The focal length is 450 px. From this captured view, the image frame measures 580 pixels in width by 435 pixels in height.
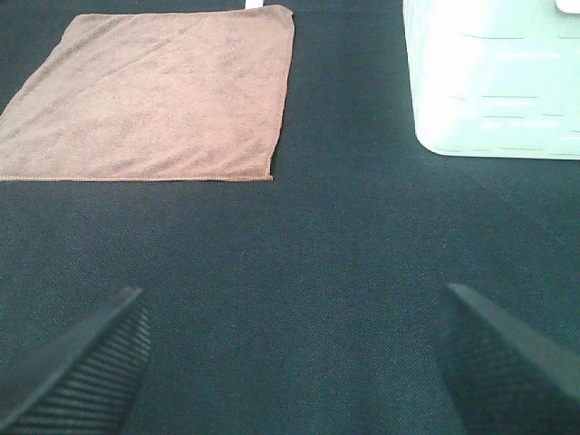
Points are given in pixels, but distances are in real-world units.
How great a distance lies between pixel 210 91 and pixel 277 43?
0.430 ft

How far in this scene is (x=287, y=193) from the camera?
45.6cm

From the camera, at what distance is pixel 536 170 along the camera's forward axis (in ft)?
1.508

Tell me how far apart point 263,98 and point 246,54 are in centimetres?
9.8

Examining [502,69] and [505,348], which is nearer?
[505,348]

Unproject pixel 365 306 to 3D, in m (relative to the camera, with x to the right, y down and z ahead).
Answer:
(0.062, 0.086, 0.374)

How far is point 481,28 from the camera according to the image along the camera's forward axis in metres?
0.361

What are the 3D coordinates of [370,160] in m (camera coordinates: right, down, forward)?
(0.085, -0.044, 0.480)

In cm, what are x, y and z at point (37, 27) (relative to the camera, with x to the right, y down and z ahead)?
(-37.5, -25.9, 68.0)

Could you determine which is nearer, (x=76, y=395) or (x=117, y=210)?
(x=76, y=395)

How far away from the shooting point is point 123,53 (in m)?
0.626

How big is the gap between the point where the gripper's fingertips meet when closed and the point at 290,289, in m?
0.271

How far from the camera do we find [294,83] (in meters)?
0.570

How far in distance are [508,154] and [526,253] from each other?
0.376 feet

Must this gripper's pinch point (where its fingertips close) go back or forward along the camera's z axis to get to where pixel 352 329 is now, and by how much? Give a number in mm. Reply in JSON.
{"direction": "forward", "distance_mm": 242}

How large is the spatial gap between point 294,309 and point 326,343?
3.8cm

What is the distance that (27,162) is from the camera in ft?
1.632

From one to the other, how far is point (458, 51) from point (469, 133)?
0.093 meters

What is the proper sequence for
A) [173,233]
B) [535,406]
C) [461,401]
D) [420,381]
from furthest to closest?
[173,233], [420,381], [461,401], [535,406]

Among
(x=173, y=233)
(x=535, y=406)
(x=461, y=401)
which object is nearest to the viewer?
(x=535, y=406)

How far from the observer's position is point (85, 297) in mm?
392

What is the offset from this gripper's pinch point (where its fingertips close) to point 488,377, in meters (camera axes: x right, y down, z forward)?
(0.041, 0.005, -0.026)

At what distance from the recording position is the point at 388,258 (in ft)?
1.321

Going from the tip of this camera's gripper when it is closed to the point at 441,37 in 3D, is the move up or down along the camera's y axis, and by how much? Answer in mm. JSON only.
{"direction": "up", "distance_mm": 174}

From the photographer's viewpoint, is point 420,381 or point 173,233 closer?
point 420,381

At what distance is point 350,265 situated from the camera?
1.312 feet

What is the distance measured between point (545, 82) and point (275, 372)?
0.327 m
